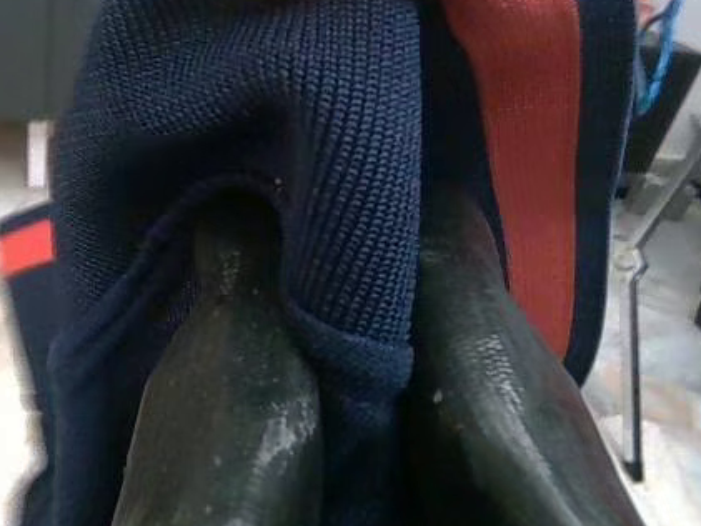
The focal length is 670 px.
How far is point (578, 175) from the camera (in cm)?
9.5
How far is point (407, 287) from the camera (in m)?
0.062
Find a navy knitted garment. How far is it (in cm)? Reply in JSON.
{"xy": [358, 0], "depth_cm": 6.5}
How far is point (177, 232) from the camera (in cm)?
8.5
